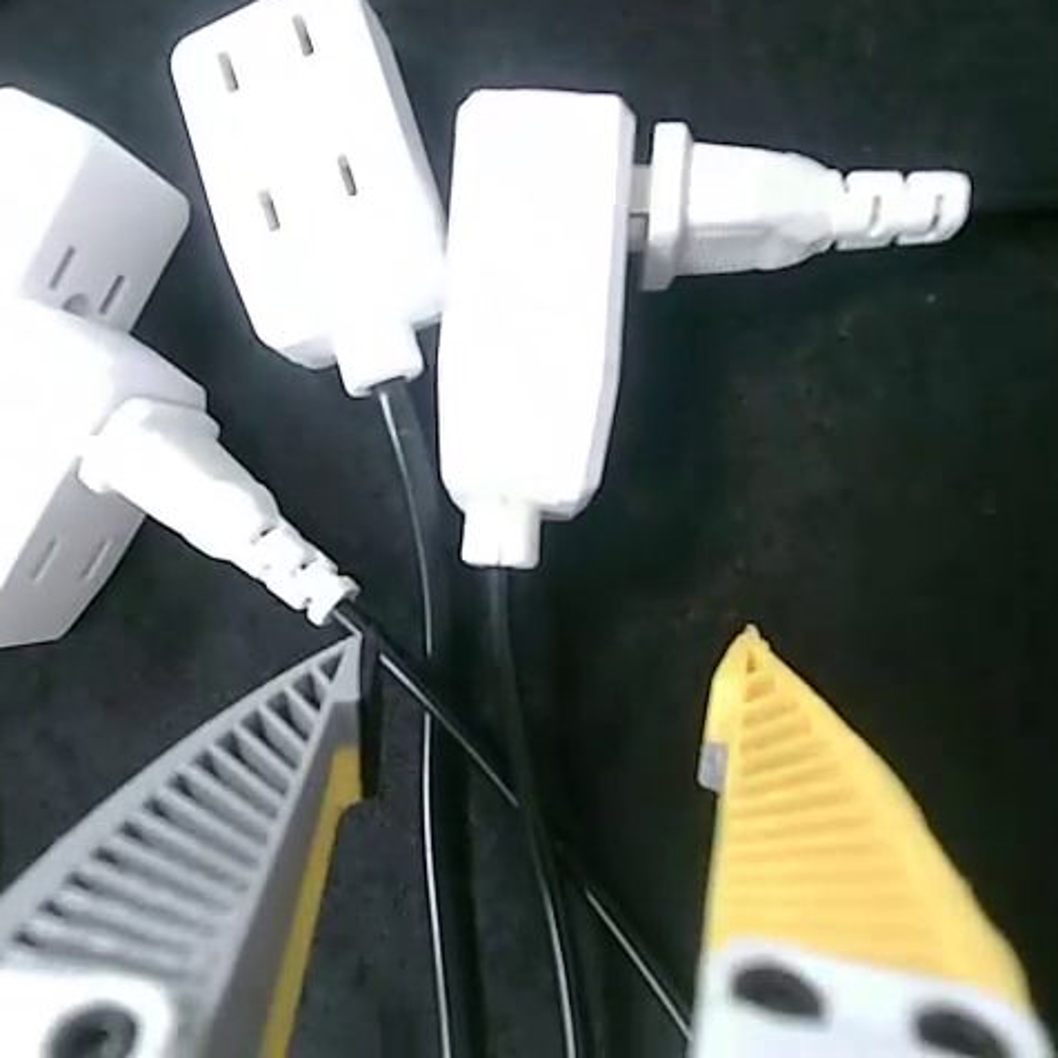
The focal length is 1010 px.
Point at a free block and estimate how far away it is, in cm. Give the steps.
Position in the image: (312, 170)
Edge pixels: (215, 226), (427, 158)
Apparent size = sqrt((427 - 215)**2 + (226 - 158)**2) = 223 px
Physical size ~ 3.1 cm
Distance from the camera = focal length * physical size / apparent size = 1010 * 3.1 / 223 = 14.0 cm
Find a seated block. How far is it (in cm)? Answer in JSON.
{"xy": [545, 281], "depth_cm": 11.8}
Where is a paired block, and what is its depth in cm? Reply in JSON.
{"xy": [12, 370], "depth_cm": 13.9}
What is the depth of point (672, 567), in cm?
13.7
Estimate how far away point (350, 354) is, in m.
0.142
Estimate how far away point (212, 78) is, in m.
0.145
